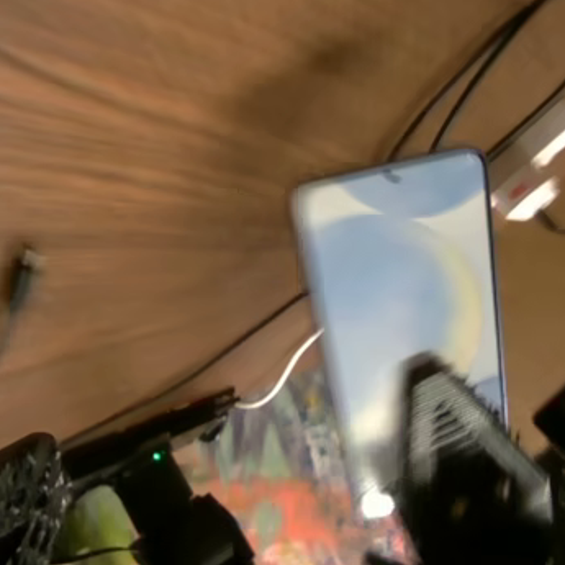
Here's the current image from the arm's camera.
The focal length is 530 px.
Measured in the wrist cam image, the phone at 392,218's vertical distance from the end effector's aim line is 0.3 cm up.
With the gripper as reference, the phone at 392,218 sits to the right.
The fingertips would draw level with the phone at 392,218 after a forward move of 11.7 cm.
